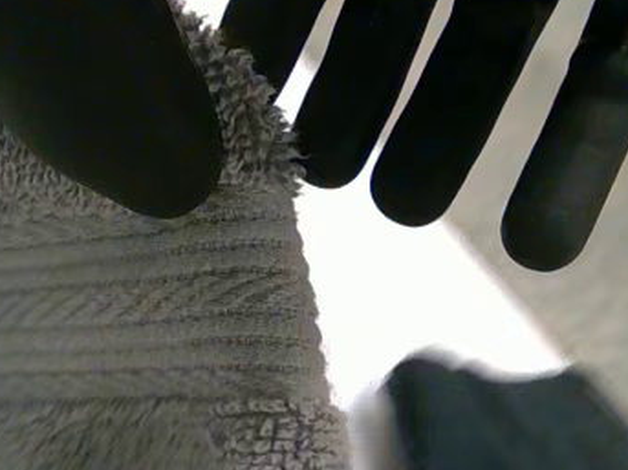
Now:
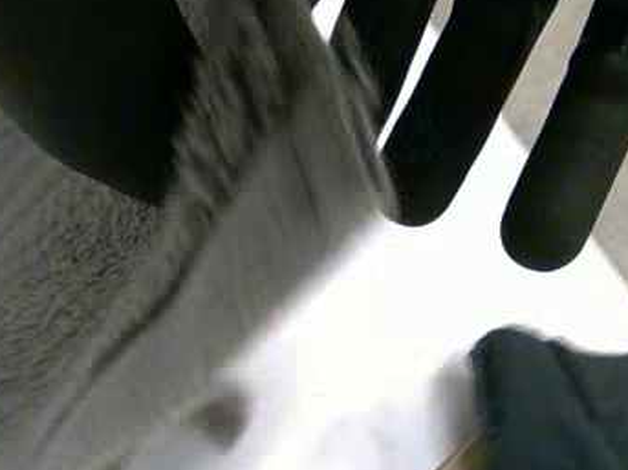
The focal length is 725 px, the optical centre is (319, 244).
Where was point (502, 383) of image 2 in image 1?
[421, 414]
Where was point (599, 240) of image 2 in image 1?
[495, 272]
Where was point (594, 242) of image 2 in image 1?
[490, 274]
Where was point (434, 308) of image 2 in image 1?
[341, 347]
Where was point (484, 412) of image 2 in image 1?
[405, 448]
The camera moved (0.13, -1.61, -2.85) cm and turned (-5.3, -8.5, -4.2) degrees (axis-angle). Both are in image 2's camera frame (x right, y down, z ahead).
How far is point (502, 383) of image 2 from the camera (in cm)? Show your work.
In image 1: (421, 414)
Lens distortion: small
With the camera's turn undone = (421, 414) rotated by (5.3, 8.5, 4.2) degrees = (520, 360)
Disparity in y = 360 - 383 = -23 px
Pixels from centre = 360 - 244 = 116 px
Depth = (focal length * move down - pixels from centre * move ahead) / disparity = (725 * (-1.61) - 116 * (-2.85)) / (-23) = (-1167.25 - (-330.6)) / (-23) = -836.65 / (-23) = 36.4 cm
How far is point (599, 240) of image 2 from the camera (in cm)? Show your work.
In image 1: (495, 272)
Lens distortion: small
With the camera's turn undone = (495, 272) rotated by (5.3, 8.5, 4.2) degrees = (614, 222)
Disparity in y = 222 - 240 = -18 px
Pixels from centre = 222 - 244 = -22 px
Depth = (focal length * move down - pixels from centre * move ahead) / disparity = (725 * (-1.61) - (-22) * (-2.85)) / (-18) = (-1167.25 - 62.7) / (-18) = -1229.95 / (-18) = 68.3 cm
